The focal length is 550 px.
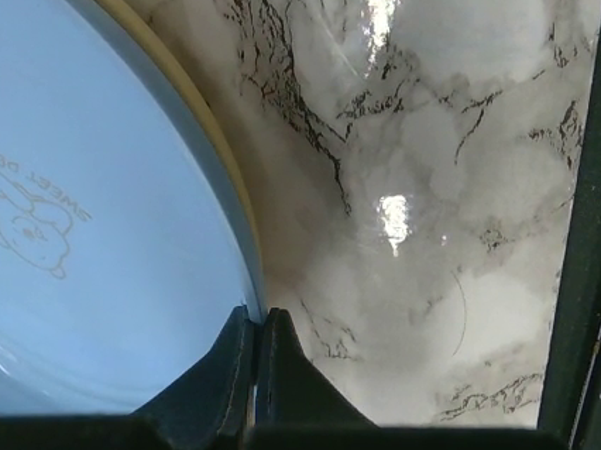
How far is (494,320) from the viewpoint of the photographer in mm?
171

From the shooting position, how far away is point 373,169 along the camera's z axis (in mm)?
156

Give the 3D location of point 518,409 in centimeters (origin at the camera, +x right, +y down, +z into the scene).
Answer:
(7.5, 6.4, 18.8)

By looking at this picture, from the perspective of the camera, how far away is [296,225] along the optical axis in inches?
6.88

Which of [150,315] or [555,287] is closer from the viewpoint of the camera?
[555,287]

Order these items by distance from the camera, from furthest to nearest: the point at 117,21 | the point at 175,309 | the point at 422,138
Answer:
the point at 175,309, the point at 422,138, the point at 117,21

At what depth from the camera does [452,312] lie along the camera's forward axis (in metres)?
0.17

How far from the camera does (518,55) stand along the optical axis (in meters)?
0.13

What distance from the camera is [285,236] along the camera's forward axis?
0.18 m

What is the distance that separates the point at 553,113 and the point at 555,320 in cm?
6.5

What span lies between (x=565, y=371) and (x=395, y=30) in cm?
11.8

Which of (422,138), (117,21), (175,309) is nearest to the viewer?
(117,21)

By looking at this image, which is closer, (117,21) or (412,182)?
(117,21)

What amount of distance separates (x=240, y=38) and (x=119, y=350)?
122 mm

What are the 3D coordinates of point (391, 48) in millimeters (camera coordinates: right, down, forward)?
(22, -43, 137)

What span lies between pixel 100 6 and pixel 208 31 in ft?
0.10

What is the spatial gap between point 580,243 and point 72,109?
0.14 meters

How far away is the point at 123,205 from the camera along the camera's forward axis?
0.538 ft

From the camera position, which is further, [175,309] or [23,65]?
[175,309]

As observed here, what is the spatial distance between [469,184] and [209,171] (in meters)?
0.07

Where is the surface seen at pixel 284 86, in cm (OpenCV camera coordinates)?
(-0.4, -3.7, 15.1)

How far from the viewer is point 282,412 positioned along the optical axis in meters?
0.08

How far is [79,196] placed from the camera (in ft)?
0.56
